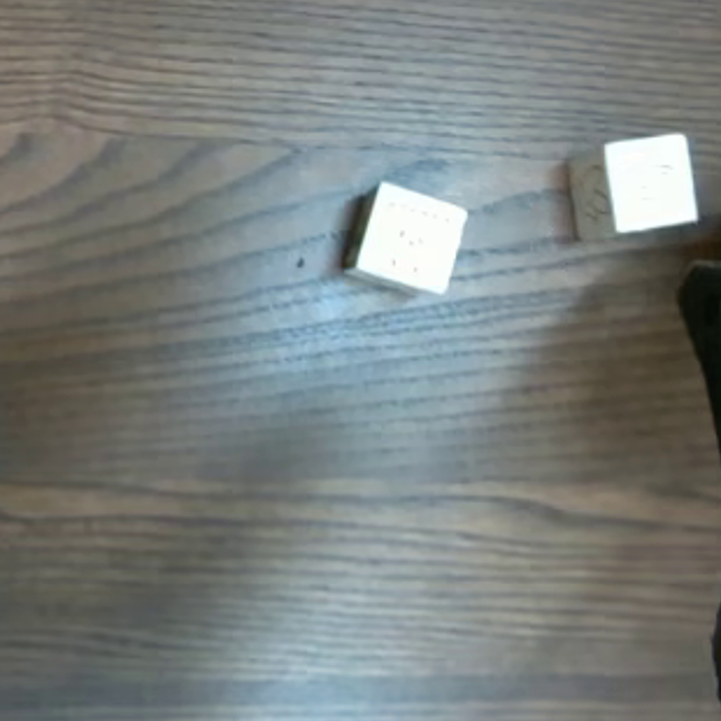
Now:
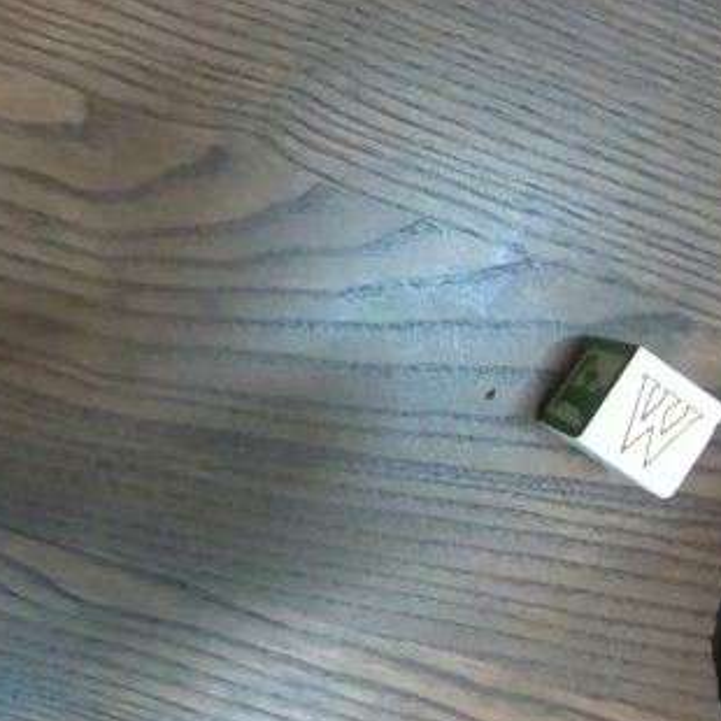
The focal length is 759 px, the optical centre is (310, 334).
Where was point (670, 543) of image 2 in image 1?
[485, 340]
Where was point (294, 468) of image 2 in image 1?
[161, 366]
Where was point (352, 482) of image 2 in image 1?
[211, 364]
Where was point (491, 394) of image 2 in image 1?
[301, 262]
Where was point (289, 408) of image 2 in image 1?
[143, 319]
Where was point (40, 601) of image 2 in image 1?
out of view
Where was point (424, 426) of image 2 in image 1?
[255, 303]
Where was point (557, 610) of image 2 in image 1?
[410, 419]
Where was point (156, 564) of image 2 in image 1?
[75, 473]
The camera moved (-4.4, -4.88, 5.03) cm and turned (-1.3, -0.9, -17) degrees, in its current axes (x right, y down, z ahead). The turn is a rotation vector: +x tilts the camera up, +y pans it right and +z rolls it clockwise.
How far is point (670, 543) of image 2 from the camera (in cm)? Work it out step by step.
Match in image 1: (485, 340)
Lens distortion: small
With the camera's turn undone = (485, 340) rotated by (1.3, 0.9, 17) degrees = (490, 376)
Parallax in x = 490 - 670 = -180 px
Pixels from centre = 490 - 310 = 180 px
Depth = (focal length * move right - pixels from centre * move ahead) / parallax = (759 * (-4.4) - 180 * 5.03) / (-180) = (-3339.6 - 905.4) / (-180) = -4245 / (-180) = 23.6 cm
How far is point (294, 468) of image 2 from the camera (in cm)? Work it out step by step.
Match in image 1: (161, 366)
Lens distortion: small
With the camera's turn undone = (161, 366) rotated by (1.3, 0.9, 17) degrees = (173, 306)
Parallax in y = 306 - 468 = -162 px
Pixels from centre = 306 - 334 = -28 px
Depth = (focal length * move down - pixels from centre * move ahead) / parallax = (759 * (-4.88) - (-28) * 5.03) / (-162) = (-3703.92 - (-140.84)) / (-162) = -3563.08 / (-162) = 22.0 cm
